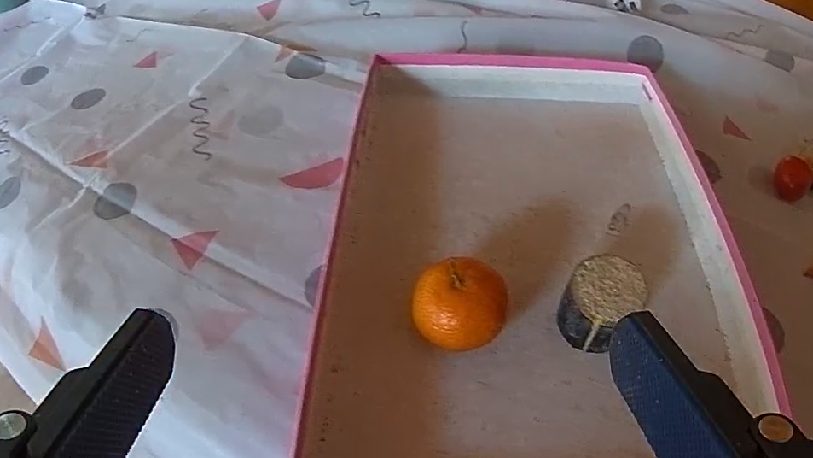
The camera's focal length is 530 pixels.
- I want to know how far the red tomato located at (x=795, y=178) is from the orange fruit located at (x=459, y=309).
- 25.1 cm
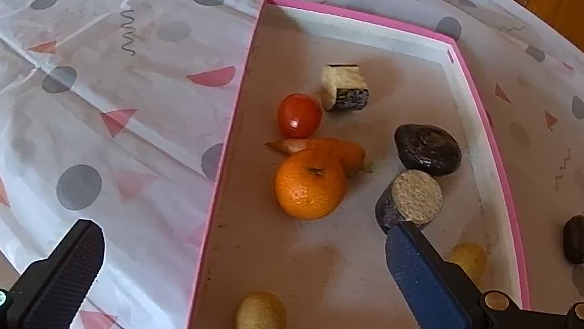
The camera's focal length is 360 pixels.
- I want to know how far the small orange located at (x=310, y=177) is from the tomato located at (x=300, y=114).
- 5.6 cm
